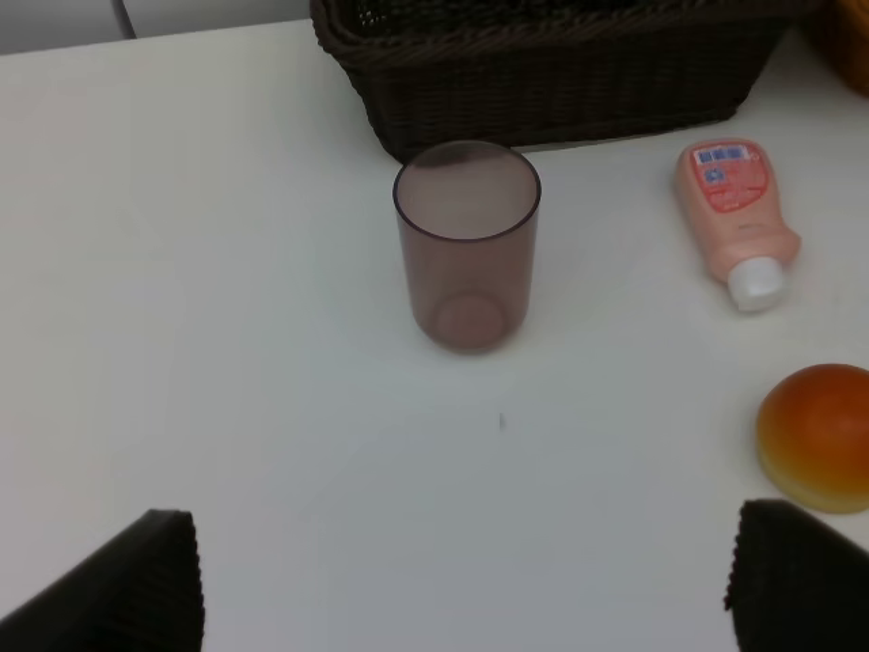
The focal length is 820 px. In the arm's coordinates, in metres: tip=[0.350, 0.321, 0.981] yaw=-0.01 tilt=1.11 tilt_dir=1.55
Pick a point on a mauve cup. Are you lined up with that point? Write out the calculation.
Mauve cup: pixel (466, 197)
Spot straight below the gripper: below the image
Error right in the image ≈ 0.015 m
Error up in the image ≈ 0.258 m
Image right, in the arm's axes = (cos(yaw), sin(yaw)) = (cos(-0.01), sin(-0.01)) = (1.000, -0.010)
Image up, in the arm's axes = (-sin(yaw), cos(yaw)) = (0.010, 1.000)
Move = error right × image right + error up × image up = 0.015 × (1.000, -0.010) + 0.258 × (0.010, 1.000) = (0.018, 0.258) m
Target = tip + move = (0.350, 0.321) + (0.018, 0.258) = (0.368, 0.579) m
Length of the move = √(0.018² + 0.258²) = 0.259 m
Lined up (within 0.02 m)? 0.259 ≥ 0.02, so no
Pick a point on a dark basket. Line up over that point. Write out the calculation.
Dark basket: pixel (508, 74)
Spot straight below the gripper: below the image
Error right in the image ≈ 0.041 m
Error up in the image ≈ 0.355 m
Image right, in the arm's axes = (cos(yaw), sin(yaw)) = (cos(-0.01), sin(-0.01)) = (1.000, -0.010)
Image up, in the arm's axes = (-sin(yaw), cos(yaw)) = (0.010, 1.000)
Move = error right × image right + error up × image up = 0.041 × (1.000, -0.010) + 0.355 × (0.010, 1.000) = (0.045, 0.355) m
Target = tip + move = (0.350, 0.321) + (0.045, 0.355) = (0.395, 0.676) m
Length of the move = √(0.045² + 0.355²) = 0.358 m
Lined up before moving (within 0.02 m)? 0.358 ≥ 0.02, so no
